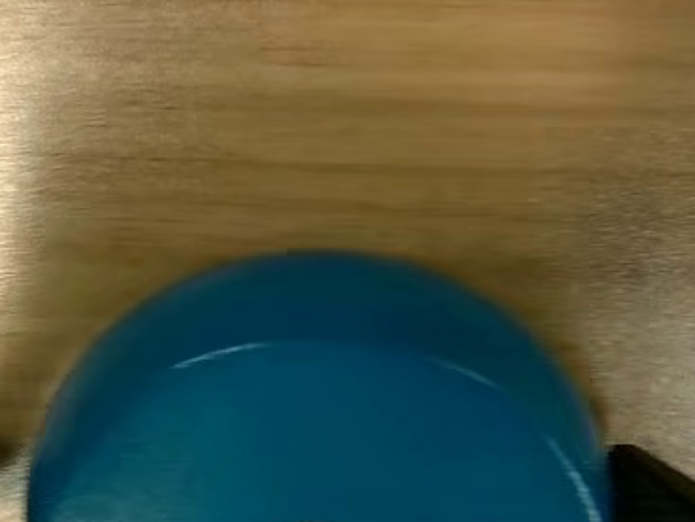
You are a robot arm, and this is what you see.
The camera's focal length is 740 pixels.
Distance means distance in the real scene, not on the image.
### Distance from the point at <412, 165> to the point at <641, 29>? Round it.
0.03 metres.

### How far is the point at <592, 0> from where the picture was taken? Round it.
0.08 metres.

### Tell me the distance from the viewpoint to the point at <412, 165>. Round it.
0.08 metres.

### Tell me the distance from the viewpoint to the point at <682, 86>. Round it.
0.08 metres.

